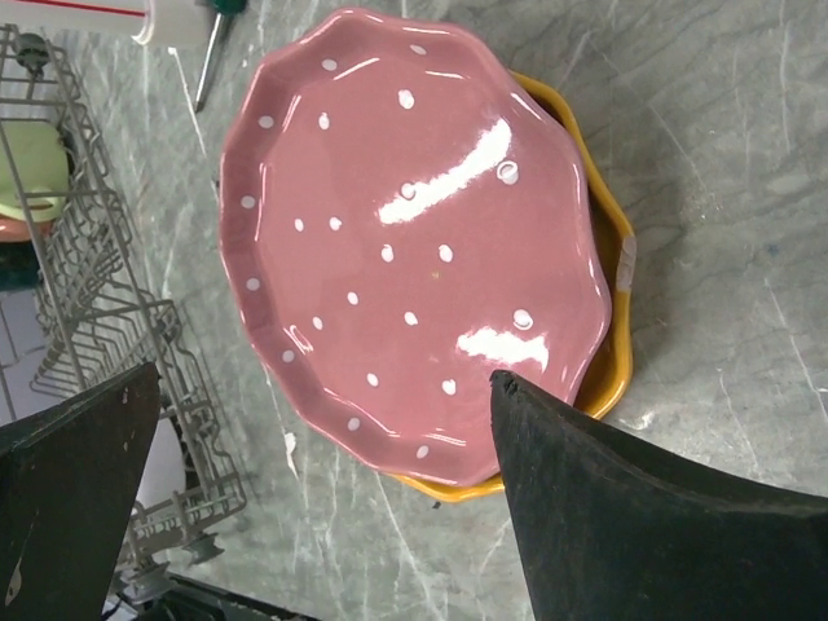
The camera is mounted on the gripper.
Q: Relative to the gripper, is the pink plate seen at [406, 188] on the left? (Y/N)
A: N
Q: How far would the fingers have to move in a straight line to touch the yellow plate seen at [608, 374] in cm?
A: Close to 10.5 cm.
Q: How far into the scene is the pink plate seen at [406, 188], counting from the camera in cm?
A: I'd estimate 22.5 cm.
